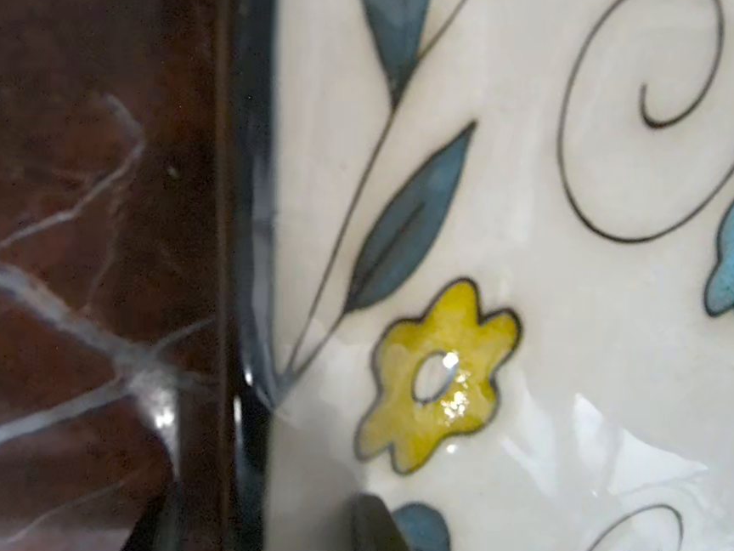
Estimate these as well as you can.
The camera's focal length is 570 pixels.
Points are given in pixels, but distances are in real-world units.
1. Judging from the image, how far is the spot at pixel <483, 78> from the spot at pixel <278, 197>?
around 3.4 cm
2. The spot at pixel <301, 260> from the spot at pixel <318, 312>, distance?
around 0.9 cm
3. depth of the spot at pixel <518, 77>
around 8.5 cm
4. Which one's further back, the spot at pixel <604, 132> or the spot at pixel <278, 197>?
the spot at pixel <604, 132>
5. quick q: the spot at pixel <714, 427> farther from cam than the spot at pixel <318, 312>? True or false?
true
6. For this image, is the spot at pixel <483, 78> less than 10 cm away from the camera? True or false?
true
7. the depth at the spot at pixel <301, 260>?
around 7.9 cm
